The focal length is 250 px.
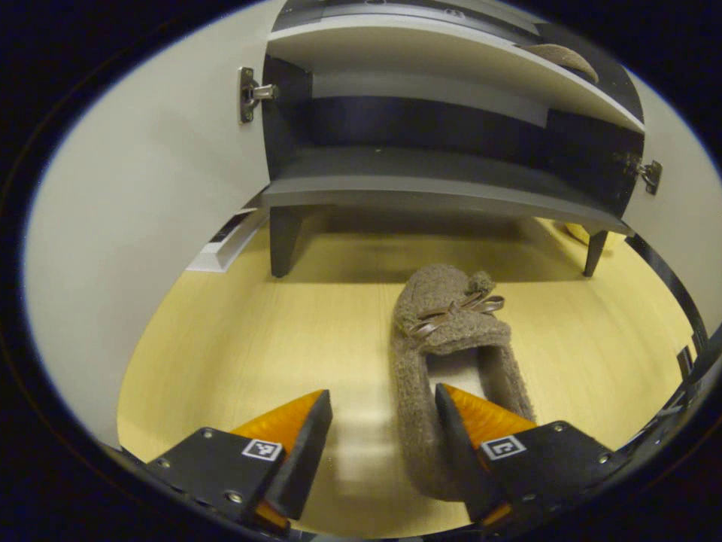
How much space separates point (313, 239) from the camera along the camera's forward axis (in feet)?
1.118

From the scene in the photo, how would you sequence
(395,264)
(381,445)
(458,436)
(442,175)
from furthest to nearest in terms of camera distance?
(395,264) > (442,175) > (381,445) > (458,436)

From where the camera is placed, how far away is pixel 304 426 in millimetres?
94

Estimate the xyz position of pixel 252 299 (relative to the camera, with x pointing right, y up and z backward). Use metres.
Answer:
(-0.126, -0.038, -0.257)

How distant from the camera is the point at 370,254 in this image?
0.312 m

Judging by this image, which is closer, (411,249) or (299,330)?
(299,330)

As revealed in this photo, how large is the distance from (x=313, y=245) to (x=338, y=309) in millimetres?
129

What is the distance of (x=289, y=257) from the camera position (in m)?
0.278

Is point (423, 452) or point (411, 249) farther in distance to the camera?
point (411, 249)

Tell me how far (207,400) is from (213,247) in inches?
8.59

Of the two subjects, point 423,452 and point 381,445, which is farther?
point 381,445

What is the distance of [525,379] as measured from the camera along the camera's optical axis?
0.535 ft

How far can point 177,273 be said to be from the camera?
101mm

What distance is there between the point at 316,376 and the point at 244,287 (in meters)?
0.157

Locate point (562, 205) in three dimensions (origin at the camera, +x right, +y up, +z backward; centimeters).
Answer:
(21.4, 8.1, -18.2)

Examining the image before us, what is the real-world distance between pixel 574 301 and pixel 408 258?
0.254 meters

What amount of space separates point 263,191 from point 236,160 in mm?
49

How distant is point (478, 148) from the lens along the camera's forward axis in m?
0.339

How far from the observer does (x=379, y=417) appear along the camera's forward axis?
0.518ft

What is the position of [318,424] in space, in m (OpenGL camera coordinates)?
(-0.025, -0.096, -0.106)

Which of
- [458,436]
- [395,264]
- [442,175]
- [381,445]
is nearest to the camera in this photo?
[458,436]

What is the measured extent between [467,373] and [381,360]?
3.02 inches

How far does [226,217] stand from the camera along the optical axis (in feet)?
0.467
